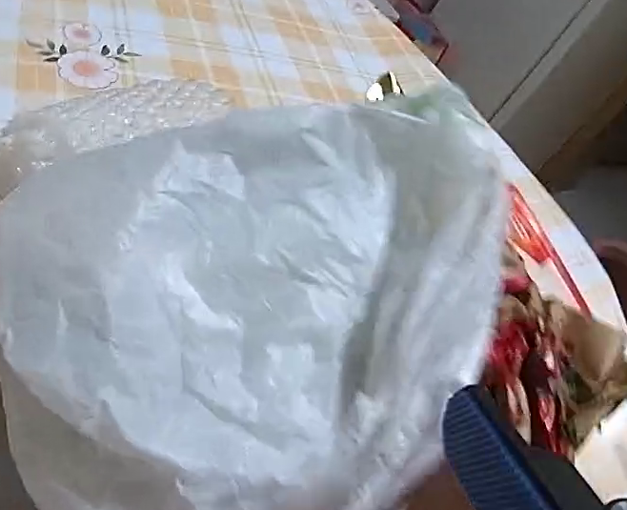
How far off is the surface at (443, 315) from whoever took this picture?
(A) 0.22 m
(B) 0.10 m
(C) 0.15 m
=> C
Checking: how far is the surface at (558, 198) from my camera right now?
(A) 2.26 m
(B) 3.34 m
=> A
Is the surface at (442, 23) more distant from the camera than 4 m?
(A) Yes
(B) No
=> B
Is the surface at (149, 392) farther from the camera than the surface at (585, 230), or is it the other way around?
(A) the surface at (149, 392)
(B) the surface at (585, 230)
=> B
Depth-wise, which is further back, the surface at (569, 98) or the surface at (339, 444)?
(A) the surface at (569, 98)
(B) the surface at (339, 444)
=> A
